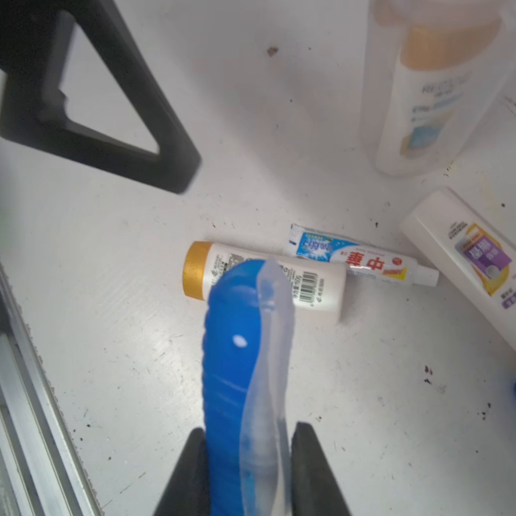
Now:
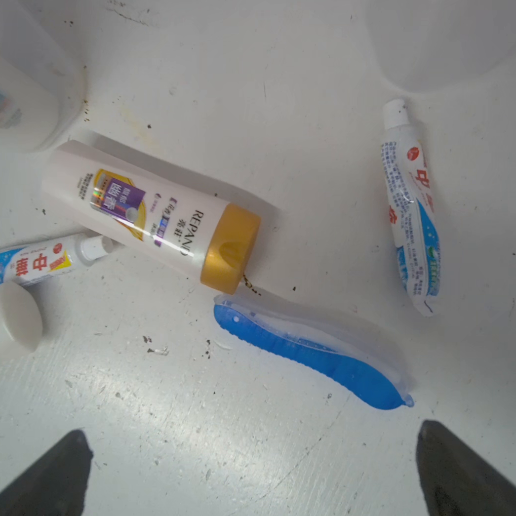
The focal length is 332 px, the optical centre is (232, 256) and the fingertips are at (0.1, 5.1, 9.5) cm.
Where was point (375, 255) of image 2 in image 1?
out of view
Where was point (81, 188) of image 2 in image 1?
[453, 230]
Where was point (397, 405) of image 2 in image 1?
out of view
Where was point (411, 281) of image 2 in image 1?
out of view
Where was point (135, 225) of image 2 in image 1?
[490, 281]
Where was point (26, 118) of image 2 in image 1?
[425, 158]
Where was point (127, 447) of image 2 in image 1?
[370, 447]
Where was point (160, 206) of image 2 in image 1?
out of view
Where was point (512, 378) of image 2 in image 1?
out of view
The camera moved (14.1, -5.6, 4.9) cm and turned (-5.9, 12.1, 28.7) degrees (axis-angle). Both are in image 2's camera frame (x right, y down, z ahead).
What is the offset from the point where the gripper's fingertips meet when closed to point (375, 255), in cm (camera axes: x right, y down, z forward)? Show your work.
Match in image 1: out of view, so can't triangulate
Estimated depth: about 17.8 cm
Right of the camera = (x - centre x) * depth / focal length = (375 - 232) * 17.8 / 332 = 7.7 cm
Down from the camera = (y - centre y) * depth / focal length = (255 - 256) * 17.8 / 332 = -0.1 cm
From the fingertips = (right, down, depth) - fingertips = (7.7, -0.1, 17.8) - (0.1, 5.1, 9.5) = (7.6, -5.2, 8.3) cm
Between the fingers? no
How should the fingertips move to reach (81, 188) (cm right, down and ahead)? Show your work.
Match in image 1: (453, 230)
Lens distortion: small
Without the rotation = (453, 230) rotated by (5.9, -12.1, -28.7) degrees = (327, 121)
Parallax in x = 327 - 81 = 246 px
Pixels from centre = 327 - 232 = 95 px
Depth = (focal length * move right - pixels from centre * move ahead) / parallax = (332 * 14.1 - 95 * 4.9) / 246 = (4681.2 - 465.5) / 246 = 4215.7 / 246 = 17.1 cm
Right of the camera: about -7.8 cm
Down from the camera: about -3.3 cm
From the fingertips = (right, down, depth) - fingertips = (-7.8, -3.3, 17.1) - (0.1, 5.1, 9.5) = (-7.9, -8.4, 7.6) cm
Between the fingers? no
